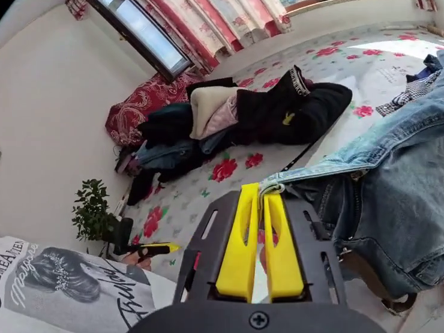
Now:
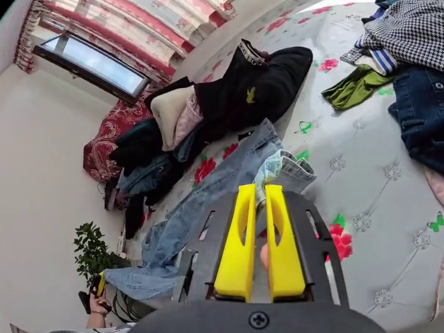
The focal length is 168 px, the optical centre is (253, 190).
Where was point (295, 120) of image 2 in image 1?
[320, 152]
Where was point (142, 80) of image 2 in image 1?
[184, 61]
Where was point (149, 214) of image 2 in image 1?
[157, 189]
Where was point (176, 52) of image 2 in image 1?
[224, 47]
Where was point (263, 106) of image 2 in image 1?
[295, 130]
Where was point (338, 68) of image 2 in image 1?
[371, 117]
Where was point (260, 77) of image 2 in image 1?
[300, 106]
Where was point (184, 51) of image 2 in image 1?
[232, 49]
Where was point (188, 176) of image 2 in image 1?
[207, 168]
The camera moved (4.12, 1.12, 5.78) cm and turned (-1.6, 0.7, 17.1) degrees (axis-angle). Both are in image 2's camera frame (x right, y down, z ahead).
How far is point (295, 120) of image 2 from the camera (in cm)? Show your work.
In image 1: (320, 152)
Lens distortion: too large to triangulate
Depth by eye ≈ 47.9 cm
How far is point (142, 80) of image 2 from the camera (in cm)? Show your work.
In image 1: (184, 61)
Lens distortion: too large to triangulate
Depth by eye ≈ 145.7 cm
